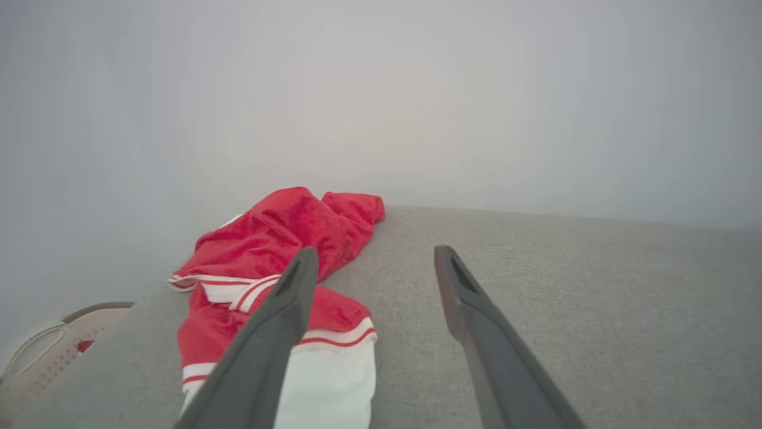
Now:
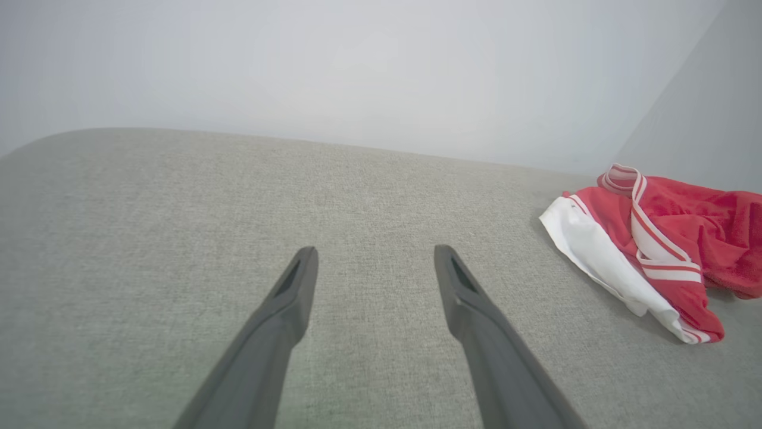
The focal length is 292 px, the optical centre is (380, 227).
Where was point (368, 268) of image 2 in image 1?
hidden
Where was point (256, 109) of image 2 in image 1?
[383, 183]
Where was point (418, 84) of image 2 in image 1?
[523, 152]
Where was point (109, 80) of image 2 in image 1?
[287, 169]
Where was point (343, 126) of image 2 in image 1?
[454, 192]
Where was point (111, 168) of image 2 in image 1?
hidden
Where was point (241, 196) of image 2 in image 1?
[381, 250]
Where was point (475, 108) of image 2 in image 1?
[586, 167]
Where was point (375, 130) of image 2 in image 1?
[483, 194]
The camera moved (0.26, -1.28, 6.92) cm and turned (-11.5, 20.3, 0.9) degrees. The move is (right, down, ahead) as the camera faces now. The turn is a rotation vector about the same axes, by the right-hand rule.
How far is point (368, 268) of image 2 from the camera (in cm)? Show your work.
Match in image 1: hidden, so can't triangulate
Estimated depth ≈ 21.6 cm
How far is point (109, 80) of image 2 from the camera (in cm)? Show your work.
Match in image 1: (287, 169)
Lens distortion: too large to triangulate
Estimated depth ≈ 42.1 cm
